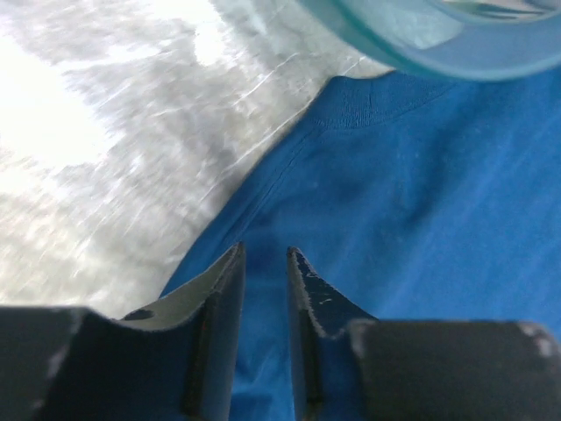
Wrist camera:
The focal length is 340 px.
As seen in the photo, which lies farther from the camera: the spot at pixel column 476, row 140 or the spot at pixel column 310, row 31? the spot at pixel column 476, row 140
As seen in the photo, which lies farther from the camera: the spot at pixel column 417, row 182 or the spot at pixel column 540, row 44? the spot at pixel column 417, row 182
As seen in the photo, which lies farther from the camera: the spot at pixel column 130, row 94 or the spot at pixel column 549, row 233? the spot at pixel column 549, row 233
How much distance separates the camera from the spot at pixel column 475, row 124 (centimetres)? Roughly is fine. 19 centimeters
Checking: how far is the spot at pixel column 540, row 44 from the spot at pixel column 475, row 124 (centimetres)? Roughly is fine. 11 centimeters
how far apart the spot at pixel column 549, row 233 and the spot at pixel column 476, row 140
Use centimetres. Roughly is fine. 13 centimeters
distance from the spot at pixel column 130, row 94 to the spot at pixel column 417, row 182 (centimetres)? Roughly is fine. 16 centimeters
